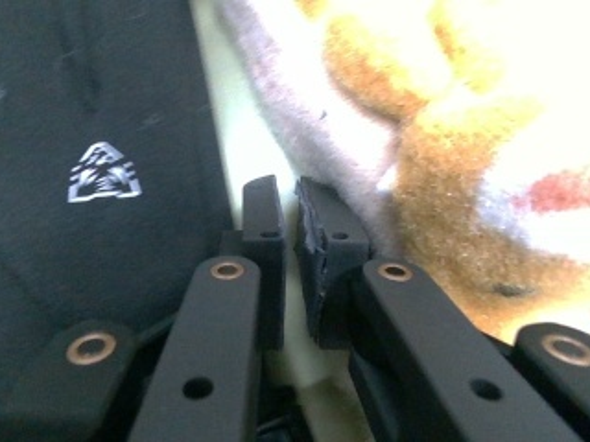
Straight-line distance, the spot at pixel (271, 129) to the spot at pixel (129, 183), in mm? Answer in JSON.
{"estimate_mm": 39}
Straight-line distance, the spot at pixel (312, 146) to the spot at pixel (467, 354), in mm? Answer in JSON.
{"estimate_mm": 50}
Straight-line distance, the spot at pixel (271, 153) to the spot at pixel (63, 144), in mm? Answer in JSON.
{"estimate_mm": 51}
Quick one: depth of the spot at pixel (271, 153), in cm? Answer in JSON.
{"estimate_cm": 11}
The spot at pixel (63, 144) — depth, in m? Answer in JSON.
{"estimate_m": 0.08}
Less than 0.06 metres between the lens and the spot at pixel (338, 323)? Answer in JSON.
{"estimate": false}
